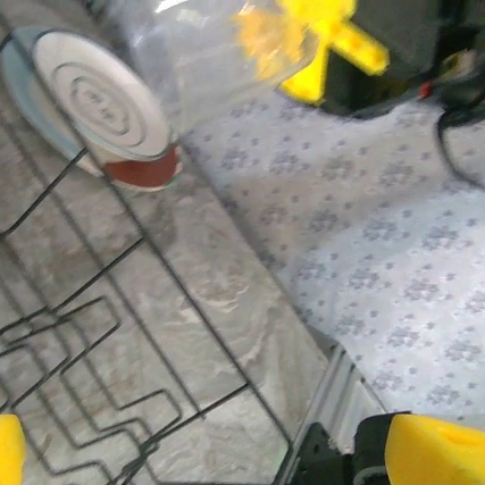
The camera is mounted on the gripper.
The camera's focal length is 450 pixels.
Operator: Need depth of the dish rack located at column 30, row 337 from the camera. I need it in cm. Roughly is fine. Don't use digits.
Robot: thirty-seven centimetres
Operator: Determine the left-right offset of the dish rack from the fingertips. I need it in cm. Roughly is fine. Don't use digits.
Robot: left: fourteen centimetres
